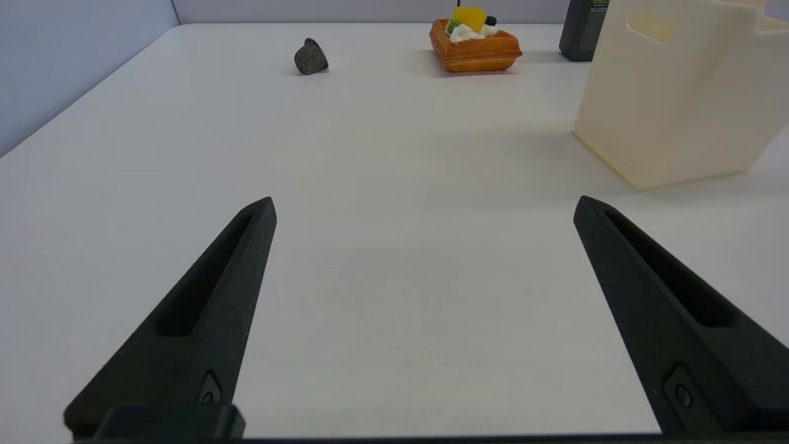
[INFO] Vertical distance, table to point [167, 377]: 11 cm
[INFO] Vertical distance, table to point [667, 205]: 0 cm
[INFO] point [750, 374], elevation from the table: 11 cm
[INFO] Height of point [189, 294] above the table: 10 cm
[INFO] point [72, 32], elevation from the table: 5 cm
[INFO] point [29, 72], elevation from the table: 3 cm
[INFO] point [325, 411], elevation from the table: 0 cm
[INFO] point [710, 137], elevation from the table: 4 cm
